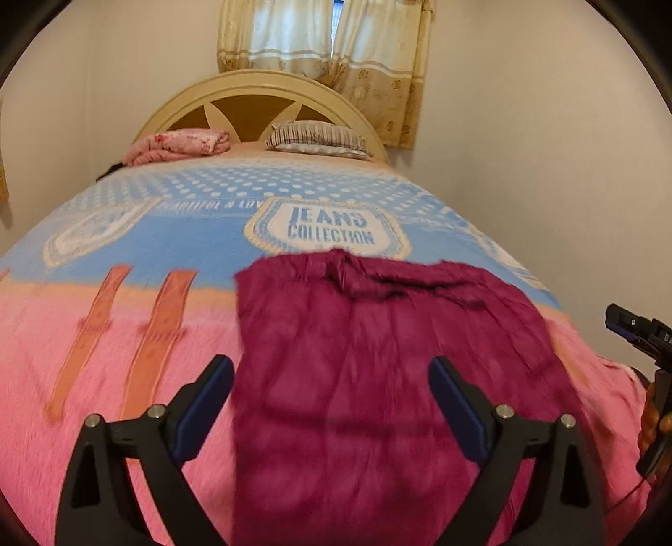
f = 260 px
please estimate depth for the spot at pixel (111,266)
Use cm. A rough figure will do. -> 32 cm
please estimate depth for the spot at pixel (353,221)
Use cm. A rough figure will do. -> 55 cm
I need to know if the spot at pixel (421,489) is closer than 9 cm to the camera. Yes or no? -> No
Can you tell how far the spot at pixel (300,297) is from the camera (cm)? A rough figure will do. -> 29 cm
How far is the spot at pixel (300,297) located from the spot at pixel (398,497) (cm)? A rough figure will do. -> 23 cm
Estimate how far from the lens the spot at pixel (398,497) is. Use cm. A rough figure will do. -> 14 cm
